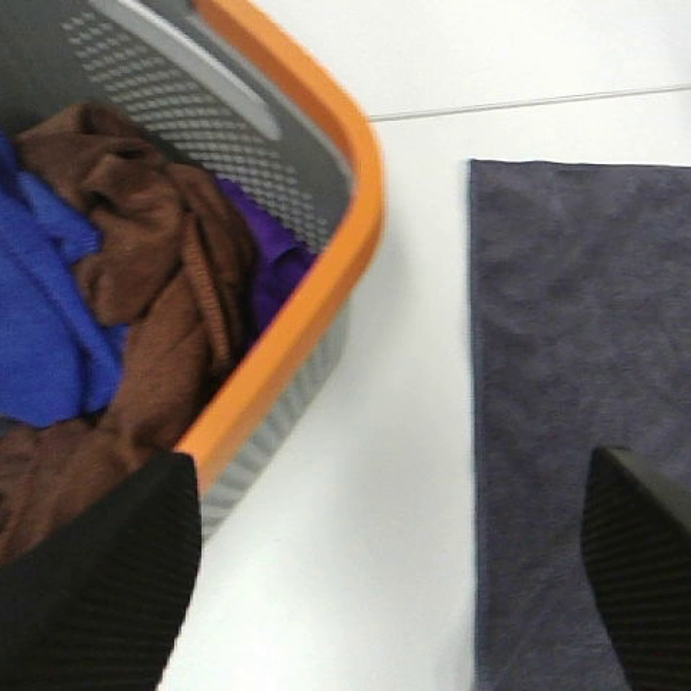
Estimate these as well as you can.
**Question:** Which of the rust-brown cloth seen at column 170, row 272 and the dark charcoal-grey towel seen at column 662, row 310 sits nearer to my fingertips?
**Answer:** The rust-brown cloth

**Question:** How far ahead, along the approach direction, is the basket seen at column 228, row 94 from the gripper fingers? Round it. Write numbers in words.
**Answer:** Twenty-two centimetres

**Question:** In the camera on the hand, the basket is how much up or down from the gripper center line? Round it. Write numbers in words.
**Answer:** Up: five centimetres

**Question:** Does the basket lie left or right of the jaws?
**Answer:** Left

